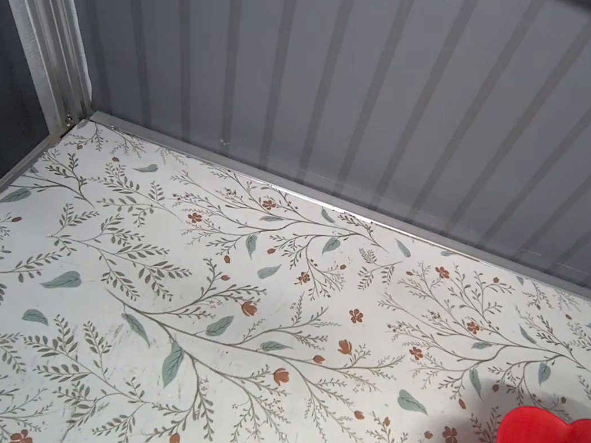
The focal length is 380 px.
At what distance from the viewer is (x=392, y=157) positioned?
0.504 m

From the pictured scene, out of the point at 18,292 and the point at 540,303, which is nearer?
the point at 18,292

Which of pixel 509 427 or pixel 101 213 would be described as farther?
pixel 101 213

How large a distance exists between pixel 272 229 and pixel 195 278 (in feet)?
0.365

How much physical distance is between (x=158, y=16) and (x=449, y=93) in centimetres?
34.0

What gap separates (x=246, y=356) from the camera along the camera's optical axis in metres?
0.355

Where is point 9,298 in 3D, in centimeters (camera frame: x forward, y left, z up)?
(34.8, 25.2, -6.6)

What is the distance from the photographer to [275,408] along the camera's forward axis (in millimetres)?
328

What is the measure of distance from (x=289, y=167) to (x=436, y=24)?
244 millimetres

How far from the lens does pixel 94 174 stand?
46.3cm

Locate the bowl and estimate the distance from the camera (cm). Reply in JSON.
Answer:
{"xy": [537, 430], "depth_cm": 31.9}

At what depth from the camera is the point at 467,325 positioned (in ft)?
1.421

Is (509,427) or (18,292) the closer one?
(509,427)

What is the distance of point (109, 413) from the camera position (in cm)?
30.2

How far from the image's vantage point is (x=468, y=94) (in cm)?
43.0

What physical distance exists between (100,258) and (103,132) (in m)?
0.188

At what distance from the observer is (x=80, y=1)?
1.588 feet

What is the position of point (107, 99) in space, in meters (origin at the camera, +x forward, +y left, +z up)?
(0.560, 0.256, 0.153)
